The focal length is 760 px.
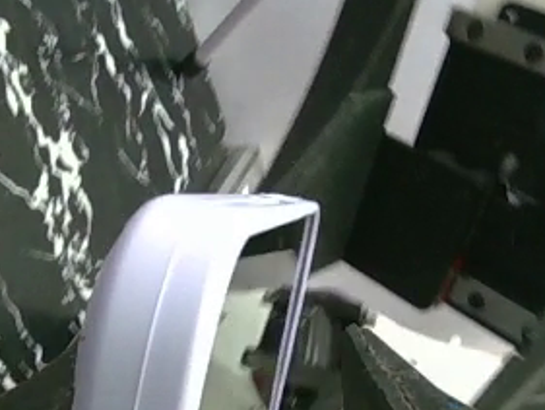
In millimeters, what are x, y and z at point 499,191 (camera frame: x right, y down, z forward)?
(68, -4, 231)

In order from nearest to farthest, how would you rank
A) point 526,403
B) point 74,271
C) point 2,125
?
point 526,403, point 2,125, point 74,271

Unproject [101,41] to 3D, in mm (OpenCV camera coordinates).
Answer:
(-118, -112, 529)

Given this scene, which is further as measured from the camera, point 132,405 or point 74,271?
point 74,271

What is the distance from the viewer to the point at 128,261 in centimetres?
8.4

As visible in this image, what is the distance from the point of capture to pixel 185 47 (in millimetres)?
651

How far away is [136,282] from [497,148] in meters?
0.17

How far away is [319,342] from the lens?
1.504 feet

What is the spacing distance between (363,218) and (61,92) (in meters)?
0.28

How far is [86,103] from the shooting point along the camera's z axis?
50.1cm

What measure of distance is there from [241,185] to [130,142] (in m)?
0.20

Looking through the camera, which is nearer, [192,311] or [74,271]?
[192,311]

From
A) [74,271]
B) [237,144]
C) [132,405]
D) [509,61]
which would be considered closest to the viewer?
[132,405]

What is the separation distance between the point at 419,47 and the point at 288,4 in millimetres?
119

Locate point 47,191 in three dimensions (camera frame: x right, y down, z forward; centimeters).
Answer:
(-13.4, -0.8, 45.1)

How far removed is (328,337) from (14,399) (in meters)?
0.37

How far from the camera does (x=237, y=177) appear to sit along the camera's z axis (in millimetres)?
722

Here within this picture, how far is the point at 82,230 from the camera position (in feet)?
1.58

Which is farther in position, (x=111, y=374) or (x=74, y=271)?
(x=74, y=271)

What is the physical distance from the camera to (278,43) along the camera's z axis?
68.8 centimetres

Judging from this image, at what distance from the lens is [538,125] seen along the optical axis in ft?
0.72

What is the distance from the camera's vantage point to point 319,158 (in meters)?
0.23

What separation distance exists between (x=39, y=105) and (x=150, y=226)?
39.4 centimetres
